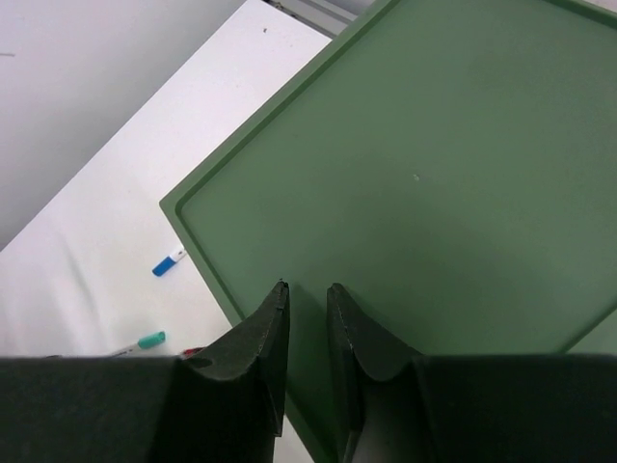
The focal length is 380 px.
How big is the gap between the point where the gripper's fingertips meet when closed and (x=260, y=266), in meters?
0.031

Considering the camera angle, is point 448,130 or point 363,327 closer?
point 363,327

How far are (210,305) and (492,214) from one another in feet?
1.163

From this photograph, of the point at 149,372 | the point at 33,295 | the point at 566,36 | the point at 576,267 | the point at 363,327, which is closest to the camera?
the point at 149,372

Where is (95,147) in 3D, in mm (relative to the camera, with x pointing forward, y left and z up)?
(686, 401, 163)

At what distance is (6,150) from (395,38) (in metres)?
0.685

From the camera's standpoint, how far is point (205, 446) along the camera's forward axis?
0.052 metres

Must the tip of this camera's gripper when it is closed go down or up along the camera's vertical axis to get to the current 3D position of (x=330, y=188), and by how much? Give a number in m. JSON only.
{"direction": "up", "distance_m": 0.043}

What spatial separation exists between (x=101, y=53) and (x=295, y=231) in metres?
0.620

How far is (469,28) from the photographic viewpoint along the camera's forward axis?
0.554 feet

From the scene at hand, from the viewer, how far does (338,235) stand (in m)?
0.162

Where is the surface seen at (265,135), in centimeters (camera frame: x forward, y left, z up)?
(19.2, 2.5, 5.1)

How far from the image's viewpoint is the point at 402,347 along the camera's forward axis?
86 mm

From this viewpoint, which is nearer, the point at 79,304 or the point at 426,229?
the point at 426,229

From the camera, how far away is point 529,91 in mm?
152

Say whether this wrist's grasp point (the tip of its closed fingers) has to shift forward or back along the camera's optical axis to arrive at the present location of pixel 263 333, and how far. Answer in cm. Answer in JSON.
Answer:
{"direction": "back", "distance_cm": 5.4}

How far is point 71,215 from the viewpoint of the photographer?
1.894 ft

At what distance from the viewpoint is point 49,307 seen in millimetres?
525

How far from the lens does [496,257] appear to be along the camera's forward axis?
139mm

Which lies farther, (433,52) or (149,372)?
(433,52)

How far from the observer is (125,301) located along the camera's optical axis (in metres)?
0.479

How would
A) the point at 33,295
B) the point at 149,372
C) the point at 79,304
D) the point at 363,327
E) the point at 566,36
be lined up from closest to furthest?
the point at 149,372 → the point at 363,327 → the point at 566,36 → the point at 79,304 → the point at 33,295

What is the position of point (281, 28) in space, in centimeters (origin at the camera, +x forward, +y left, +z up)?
(55.4, 4.9, 30.6)

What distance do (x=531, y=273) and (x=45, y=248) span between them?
65.6cm

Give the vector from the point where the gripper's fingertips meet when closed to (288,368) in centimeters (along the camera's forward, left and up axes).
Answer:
(0.2, 0.8, -3.1)

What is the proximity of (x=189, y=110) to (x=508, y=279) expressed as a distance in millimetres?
540

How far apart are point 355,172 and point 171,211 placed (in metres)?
0.097
